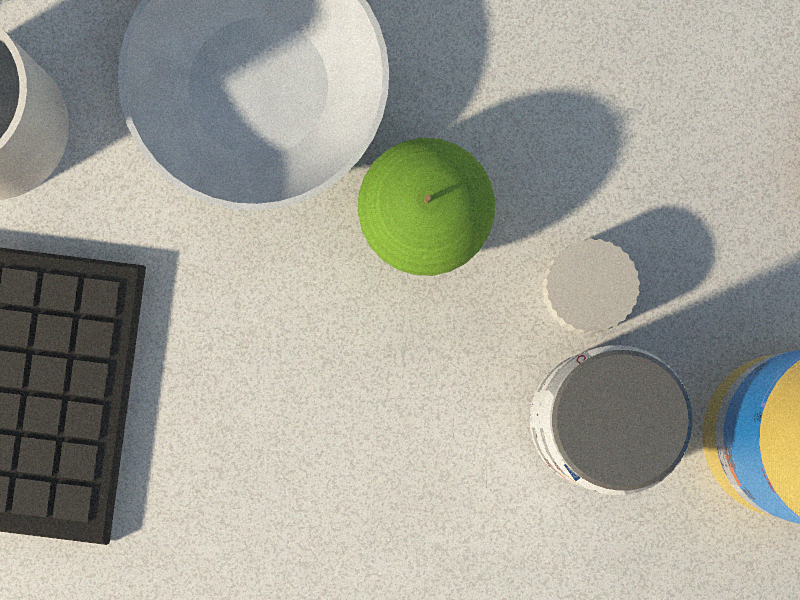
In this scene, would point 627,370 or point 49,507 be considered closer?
point 627,370

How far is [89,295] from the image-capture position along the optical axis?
0.934 metres

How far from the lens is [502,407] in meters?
0.949

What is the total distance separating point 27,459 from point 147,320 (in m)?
0.085

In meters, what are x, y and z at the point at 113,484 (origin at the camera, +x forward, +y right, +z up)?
(0.934, -0.132, -0.085)

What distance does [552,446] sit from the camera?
856 millimetres

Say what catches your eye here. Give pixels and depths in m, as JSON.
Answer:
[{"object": "jar", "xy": [612, 420], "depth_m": 0.838}]

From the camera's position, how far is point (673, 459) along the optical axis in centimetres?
83.7

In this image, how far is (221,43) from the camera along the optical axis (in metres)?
0.954

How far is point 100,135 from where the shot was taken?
3.136 feet

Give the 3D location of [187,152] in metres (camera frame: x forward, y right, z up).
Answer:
(0.941, -0.099, 0.068)

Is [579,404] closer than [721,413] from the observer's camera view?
Yes

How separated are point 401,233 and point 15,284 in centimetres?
18.3

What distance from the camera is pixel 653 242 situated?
953 mm

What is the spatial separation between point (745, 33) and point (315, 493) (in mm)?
297

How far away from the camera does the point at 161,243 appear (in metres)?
0.953

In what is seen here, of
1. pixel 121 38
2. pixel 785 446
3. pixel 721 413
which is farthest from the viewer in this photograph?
pixel 121 38

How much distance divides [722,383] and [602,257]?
0.084 meters
